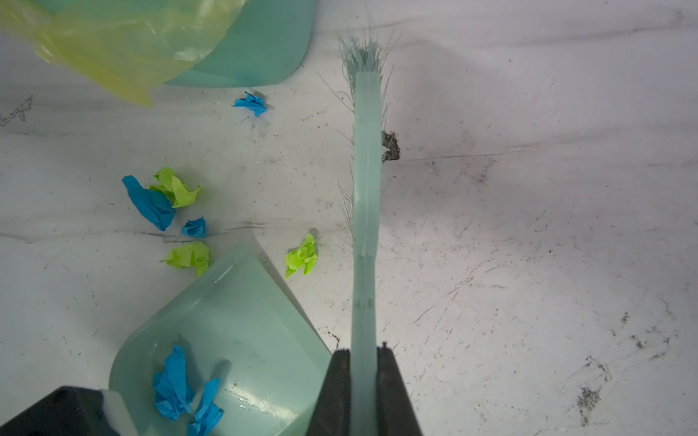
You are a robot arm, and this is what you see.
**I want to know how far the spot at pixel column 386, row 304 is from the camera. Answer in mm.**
238 mm or so.

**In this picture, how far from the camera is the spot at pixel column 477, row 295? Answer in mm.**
The depth is 232 mm.

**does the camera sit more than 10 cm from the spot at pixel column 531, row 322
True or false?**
True.

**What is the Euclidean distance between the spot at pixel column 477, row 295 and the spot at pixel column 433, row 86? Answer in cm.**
I'd say 17.9 cm.

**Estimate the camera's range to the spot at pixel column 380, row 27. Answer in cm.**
The camera is 25.8 cm from the spot at pixel column 380, row 27.

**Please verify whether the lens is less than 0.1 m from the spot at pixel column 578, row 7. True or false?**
False.

